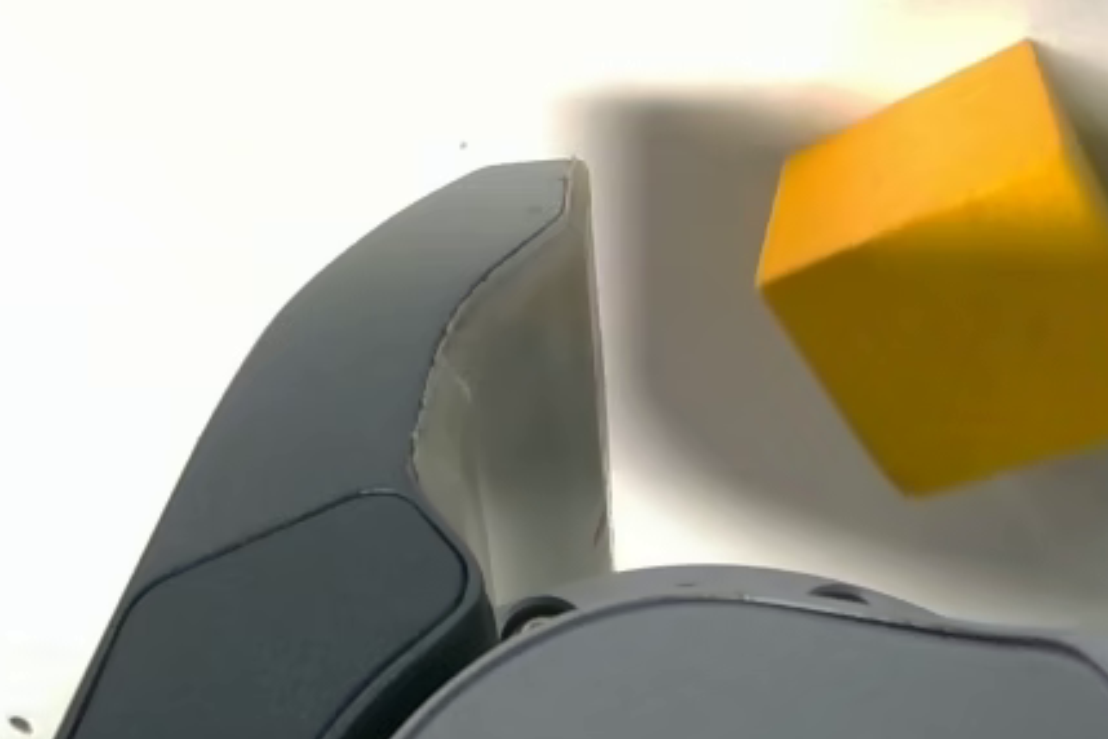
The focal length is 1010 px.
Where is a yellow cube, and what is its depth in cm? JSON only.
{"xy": [949, 275], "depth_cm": 12.7}
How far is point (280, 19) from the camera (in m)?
0.175
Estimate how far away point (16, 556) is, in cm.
28.5
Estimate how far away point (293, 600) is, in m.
0.070
